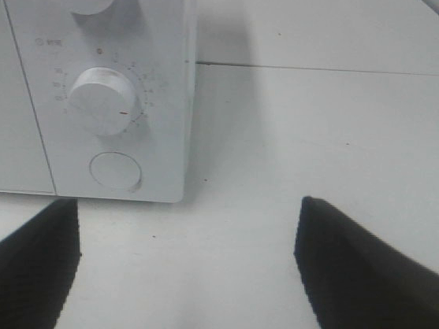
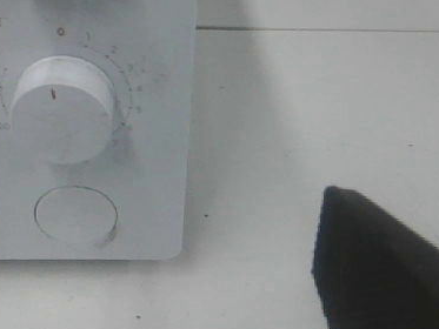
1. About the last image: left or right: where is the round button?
left
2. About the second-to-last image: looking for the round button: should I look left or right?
left
